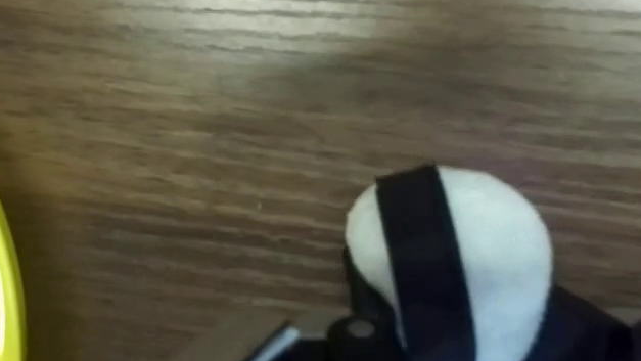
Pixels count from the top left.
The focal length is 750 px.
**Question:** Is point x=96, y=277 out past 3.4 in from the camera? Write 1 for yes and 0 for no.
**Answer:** 1

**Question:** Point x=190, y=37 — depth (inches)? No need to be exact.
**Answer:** 8

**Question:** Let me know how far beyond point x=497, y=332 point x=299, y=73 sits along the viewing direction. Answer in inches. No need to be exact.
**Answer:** 2

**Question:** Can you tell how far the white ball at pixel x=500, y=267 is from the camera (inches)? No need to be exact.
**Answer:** 6

